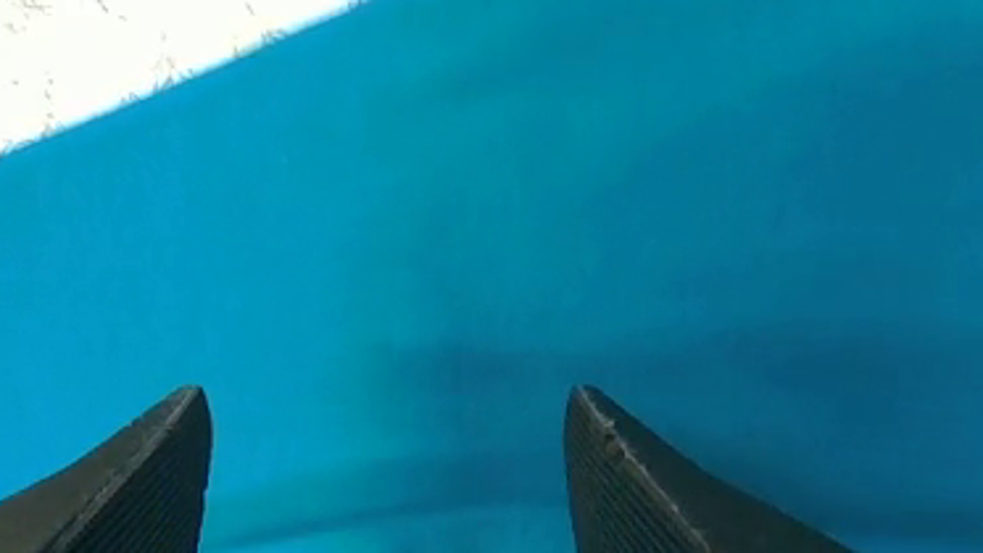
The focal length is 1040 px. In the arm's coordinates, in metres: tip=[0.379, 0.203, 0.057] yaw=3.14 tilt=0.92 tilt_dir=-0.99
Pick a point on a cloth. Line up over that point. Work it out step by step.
Cloth: pixel (818, 148)
Going straight down, the gripper lands at: (516, 363)
Gap right in the image ≈ 0.048 m
Gap up in the image ≈ 0.038 m
Image right, in the arm's axes = (cos(yaw), sin(yaw)) = (cos(3.14), sin(3.14)) = (-1.000, 0.002)
Image up, in the arm's axes = (-sin(yaw), cos(yaw)) = (-0.002, -1.000)
Move = gap right * image right + gap up * image up = 0.048 * (-1.000, 0.002) + 0.038 * (-0.002, -1.000) = (-0.048, -0.038) m
New position = tip + move = (0.379, 0.203) + (-0.048, -0.038) = (0.331, 0.165) m
Length of the move = sqrt((-0.048)^2 + (-0.038)^2) = 0.061 m
Lined up already (within 0.02 m)? 0.061 >= 0.02, so no
